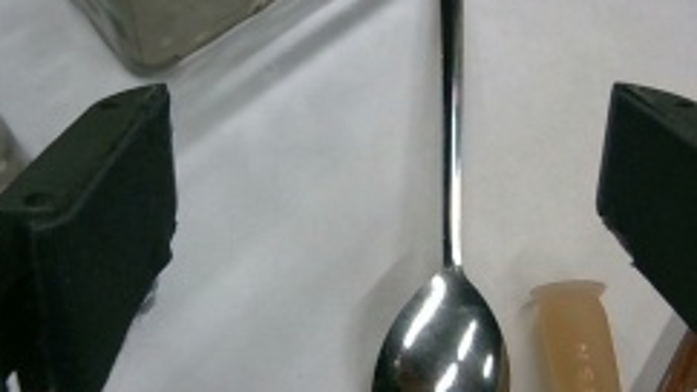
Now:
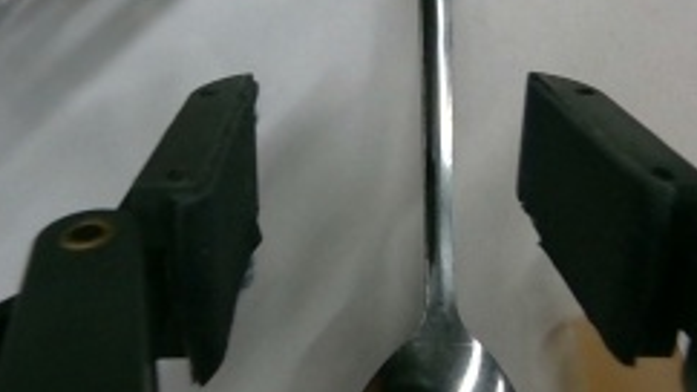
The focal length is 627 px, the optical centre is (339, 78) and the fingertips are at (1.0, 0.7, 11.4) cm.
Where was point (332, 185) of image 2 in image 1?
[381, 196]
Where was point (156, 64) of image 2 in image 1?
[274, 110]
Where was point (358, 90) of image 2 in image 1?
[399, 140]
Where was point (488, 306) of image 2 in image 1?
[482, 283]
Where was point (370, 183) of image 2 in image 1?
[407, 197]
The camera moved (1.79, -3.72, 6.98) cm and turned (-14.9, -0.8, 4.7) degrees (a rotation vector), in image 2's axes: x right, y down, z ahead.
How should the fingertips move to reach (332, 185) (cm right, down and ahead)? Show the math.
In image 1: (381, 196)
Lens distortion: small
Without the rotation = (381, 196) rotated by (14.9, 0.8, -4.7) degrees = (392, 28)
Parallax in y = 28 - 185 = -157 px
Pixels from centre = 28 - 78 = -50 px
Depth = (focal length * move down - pixels from centre * move ahead) / parallax = (627 * (-3.72) - (-50) * 6.98) / (-157) = (-2332.44 - (-349)) / (-157) = -1983.44 / (-157) = 12.6 cm
Right of the camera = (x - centre x) * depth / focal length = (332 - 339) * 12.6 / 627 = -0.1 cm
Down from the camera = (y - centre y) * depth / focal length = (185 - 78) * 12.6 / 627 = 2.2 cm
Offset = (right, down, depth) - fingertips = (-0.1, 2.2, 12.6) - (1.0, 0.7, 11.4) = (-1.1, 1.5, 1.2) cm
If I closed now, would that point be between the fingertips? maybe
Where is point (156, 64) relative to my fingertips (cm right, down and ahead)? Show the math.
In image 1: (274, 110)
Lens distortion: small
Without the rotation = (274, 110) rotated by (14.9, 0.8, -4.7) degrees = (278, -50)
Parallax in x = 278 - 156 = 122 px
Pixels from centre = 278 - 339 = -61 px
Depth = (focal length * move right - pixels from centre * move ahead) / parallax = (627 * 1.79 - (-61) * 6.98) / 122 = (1122.33 - (-425.78)) / 122 = 1548.11 / 122 = 12.7 cm
Right of the camera = (x - centre x) * depth / focal length = (156 - 339) * 12.7 / 627 = -3.7 cm
Down from the camera = (y - centre y) * depth / focal length = (64 - 78) * 12.7 / 627 = -0.3 cm
Offset = (right, down, depth) - fingertips = (-3.7, -0.3, 12.7) - (1.0, 0.7, 11.4) = (-4.7, -1.0, 1.3) cm
If I closed now, would that point be between the fingertips? no
